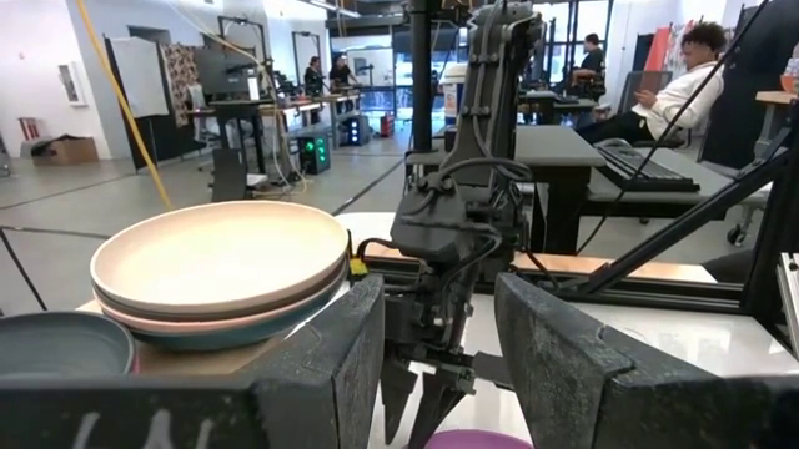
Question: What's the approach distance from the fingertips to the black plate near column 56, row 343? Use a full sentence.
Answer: The forward offset of the black plate near column 56, row 343 from the gripper's fingertips along the approach axis is 13.0 cm.

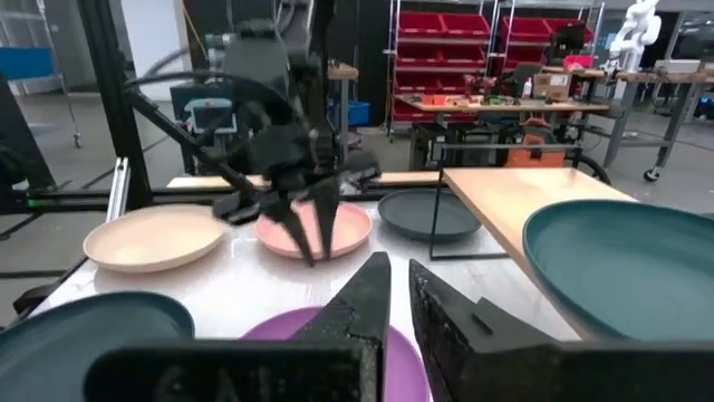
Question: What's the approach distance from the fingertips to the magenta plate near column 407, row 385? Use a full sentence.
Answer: The forward offset of the magenta plate near column 407, row 385 from the gripper's fingertips along the approach axis is 15.4 cm.

